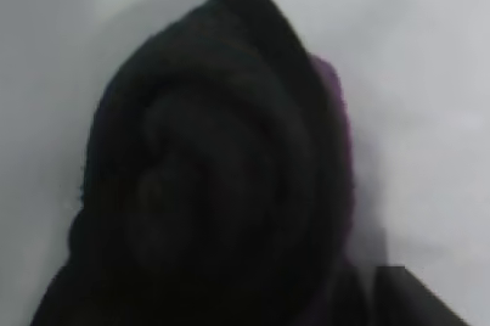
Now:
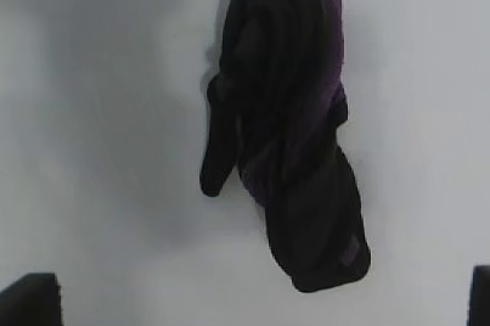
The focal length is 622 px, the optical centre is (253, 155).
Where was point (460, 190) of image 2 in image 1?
out of view
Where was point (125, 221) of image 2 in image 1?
out of view
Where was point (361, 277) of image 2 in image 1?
out of view
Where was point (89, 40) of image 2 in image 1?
out of view
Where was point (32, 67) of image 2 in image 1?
out of view
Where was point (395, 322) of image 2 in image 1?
out of view
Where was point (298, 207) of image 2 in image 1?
out of view
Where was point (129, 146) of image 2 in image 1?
out of view
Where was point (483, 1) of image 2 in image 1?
out of view
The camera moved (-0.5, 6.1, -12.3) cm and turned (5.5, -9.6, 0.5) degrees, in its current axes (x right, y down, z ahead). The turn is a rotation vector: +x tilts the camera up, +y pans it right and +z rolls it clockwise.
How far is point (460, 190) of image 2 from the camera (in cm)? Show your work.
Match in image 1: out of view, so can't triangulate
Depth by eye ~ 23.0 cm
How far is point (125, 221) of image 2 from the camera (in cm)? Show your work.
Match in image 1: out of view, so can't triangulate
Depth by eye ~ 26.6 cm
